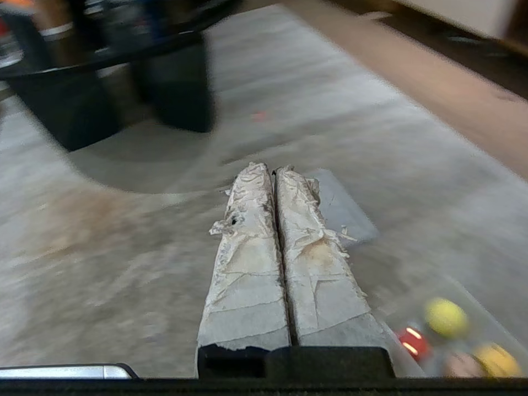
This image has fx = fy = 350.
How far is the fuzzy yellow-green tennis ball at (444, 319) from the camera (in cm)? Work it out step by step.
Real size ≈ 6.3 cm
Edges: (438, 333), (453, 303)
Size in the image = √((453 − 438)² + (333 − 303)²) = 34 px
Distance from the camera = focal length × real size ÷ size in the image = 350 × 6.3 ÷ 34 = 64.9 cm
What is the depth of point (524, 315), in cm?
70.1
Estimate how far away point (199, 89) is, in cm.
113.3
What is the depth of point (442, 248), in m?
0.829
